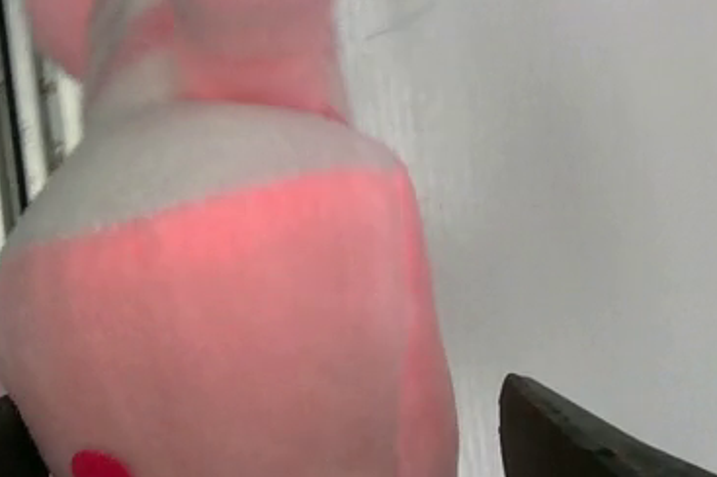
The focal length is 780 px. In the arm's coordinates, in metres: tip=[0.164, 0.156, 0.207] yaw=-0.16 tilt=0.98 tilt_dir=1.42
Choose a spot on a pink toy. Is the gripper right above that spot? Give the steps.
Pink toy: pixel (213, 343)
Spot straight below the gripper: (275, 398)
Offset right in the image ~ -0.006 m
Offset up in the image ~ 0.008 m
Image right, in the arm's axes = (cos(yaw), sin(yaw)) = (cos(-0.16), sin(-0.16)) = (0.987, -0.159)
Image up, in the arm's axes = (-sin(yaw), cos(yaw)) = (0.159, 0.987)
Move = offset right * image right + offset up * image up = -0.006 * (0.987, -0.159) + 0.008 * (0.159, 0.987) = (-0.005, 0.009) m
Target = tip + move = (0.164, 0.156) + (-0.005, 0.009) = (0.159, 0.165) m
Distance to move = sqrt((-0.005)**2 + 0.009**2) = 0.010 m
Lined up (within 0.02 m)? 0.010 < 0.02, so yes
